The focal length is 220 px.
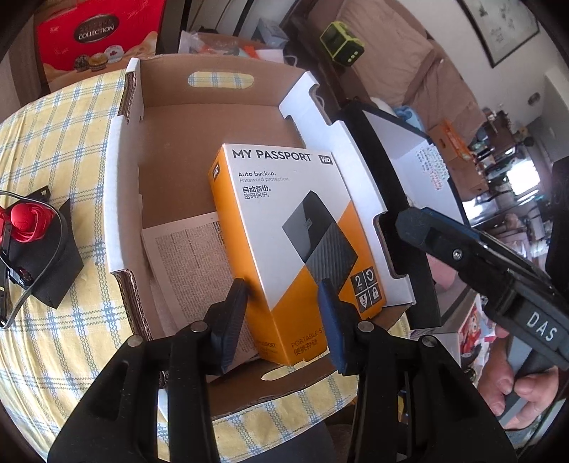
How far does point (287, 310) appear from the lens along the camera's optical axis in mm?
113

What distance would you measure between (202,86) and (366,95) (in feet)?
1.413

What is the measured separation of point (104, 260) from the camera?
11.8 centimetres

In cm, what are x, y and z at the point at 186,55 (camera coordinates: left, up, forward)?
(8.2, 15.0, 13.1)

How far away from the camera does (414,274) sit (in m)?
0.225

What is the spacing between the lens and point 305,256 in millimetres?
131

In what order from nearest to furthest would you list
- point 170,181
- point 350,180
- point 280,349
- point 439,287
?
point 280,349 < point 170,181 < point 350,180 < point 439,287

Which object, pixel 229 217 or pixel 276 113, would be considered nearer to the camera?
pixel 229 217

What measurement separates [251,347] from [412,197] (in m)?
0.487

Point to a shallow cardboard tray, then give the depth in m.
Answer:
(121,199), 0.088 m

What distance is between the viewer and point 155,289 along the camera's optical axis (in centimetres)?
12.1

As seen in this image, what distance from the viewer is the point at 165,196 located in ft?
0.491

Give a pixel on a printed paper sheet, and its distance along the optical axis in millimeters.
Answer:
(185, 256), 132 millimeters

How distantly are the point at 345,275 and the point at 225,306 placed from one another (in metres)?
0.085

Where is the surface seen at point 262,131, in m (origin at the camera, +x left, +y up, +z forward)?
(0.021, 0.101, 0.211)

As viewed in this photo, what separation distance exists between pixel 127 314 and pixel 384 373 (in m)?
0.107

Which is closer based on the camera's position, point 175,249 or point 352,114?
point 175,249

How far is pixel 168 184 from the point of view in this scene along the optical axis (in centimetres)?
15.3

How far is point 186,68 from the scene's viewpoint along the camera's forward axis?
0.144 m
